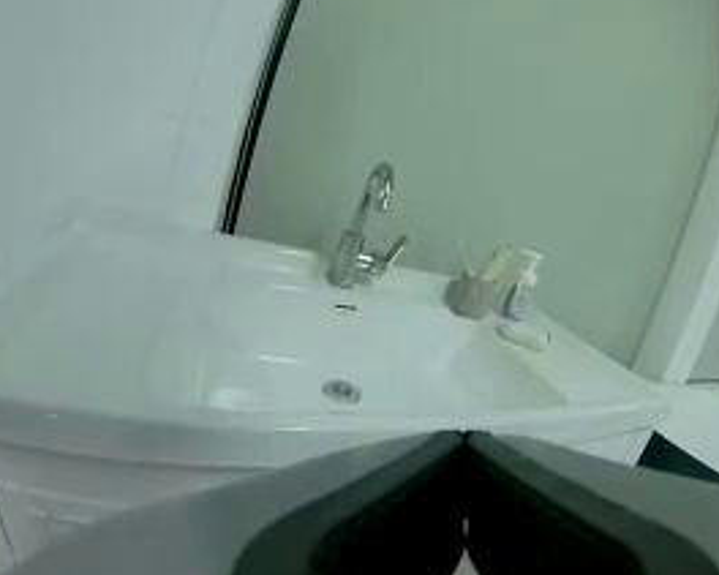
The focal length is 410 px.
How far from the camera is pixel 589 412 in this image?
530 mm

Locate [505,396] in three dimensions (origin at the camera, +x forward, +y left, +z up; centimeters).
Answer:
(71.3, -25.9, -20.5)

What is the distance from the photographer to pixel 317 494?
0.08 metres

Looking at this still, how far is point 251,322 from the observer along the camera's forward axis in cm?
72.8

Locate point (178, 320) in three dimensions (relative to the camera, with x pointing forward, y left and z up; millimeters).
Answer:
(605, 265, -50)

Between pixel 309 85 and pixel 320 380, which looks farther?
pixel 309 85

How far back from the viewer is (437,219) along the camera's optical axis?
1031 mm

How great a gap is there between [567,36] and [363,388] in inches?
41.81

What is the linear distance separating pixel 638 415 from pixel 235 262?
30.14 inches

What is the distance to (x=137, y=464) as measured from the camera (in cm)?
38.6

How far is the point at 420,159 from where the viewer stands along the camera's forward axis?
0.97 meters

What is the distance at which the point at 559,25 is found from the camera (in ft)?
2.96

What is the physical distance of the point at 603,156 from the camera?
3.536 ft

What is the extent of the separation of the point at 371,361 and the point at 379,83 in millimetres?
621

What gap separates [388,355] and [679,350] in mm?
1307

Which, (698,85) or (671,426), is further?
(698,85)

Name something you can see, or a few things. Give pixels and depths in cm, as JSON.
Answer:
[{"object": "shiny metal tap", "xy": [347, 260], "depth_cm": 80.7}]

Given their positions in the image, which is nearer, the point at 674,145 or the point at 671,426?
the point at 671,426
